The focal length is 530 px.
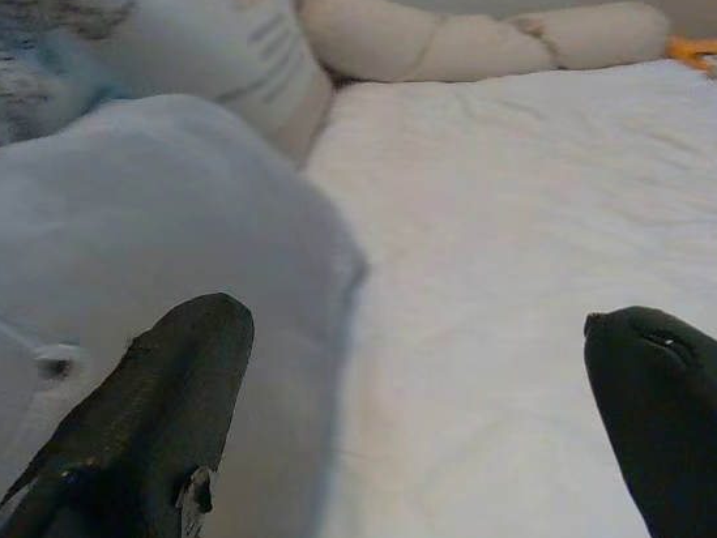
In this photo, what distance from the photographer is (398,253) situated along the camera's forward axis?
54.6 cm

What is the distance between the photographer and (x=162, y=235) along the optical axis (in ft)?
0.880

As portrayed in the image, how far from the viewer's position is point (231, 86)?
551 mm

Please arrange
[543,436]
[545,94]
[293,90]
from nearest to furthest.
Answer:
1. [543,436]
2. [293,90]
3. [545,94]

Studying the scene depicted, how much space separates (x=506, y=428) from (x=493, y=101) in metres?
0.725

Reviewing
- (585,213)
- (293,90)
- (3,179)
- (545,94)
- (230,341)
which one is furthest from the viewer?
(545,94)

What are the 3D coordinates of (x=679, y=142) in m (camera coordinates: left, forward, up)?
(-0.445, 0.738, 0.174)

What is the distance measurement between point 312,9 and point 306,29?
3.7 centimetres

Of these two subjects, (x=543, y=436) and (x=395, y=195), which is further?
(x=395, y=195)

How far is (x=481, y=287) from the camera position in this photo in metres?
0.485

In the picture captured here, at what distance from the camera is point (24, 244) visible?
21.3 centimetres

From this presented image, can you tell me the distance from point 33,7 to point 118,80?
76 millimetres

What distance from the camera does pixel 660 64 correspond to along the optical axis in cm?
103.5

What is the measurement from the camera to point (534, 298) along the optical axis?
46.4 centimetres

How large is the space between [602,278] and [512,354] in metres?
0.139

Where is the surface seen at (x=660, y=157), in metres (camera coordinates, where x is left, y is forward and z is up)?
(-0.398, 0.703, 0.147)

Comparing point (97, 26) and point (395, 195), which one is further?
point (395, 195)

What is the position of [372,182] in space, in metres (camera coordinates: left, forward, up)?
(-0.020, 0.708, 0.111)

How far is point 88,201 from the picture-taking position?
0.246 meters

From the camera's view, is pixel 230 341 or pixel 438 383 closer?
pixel 230 341

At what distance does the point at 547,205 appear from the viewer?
0.609 metres

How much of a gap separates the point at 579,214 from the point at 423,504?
395mm

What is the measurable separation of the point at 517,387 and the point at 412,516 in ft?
0.406
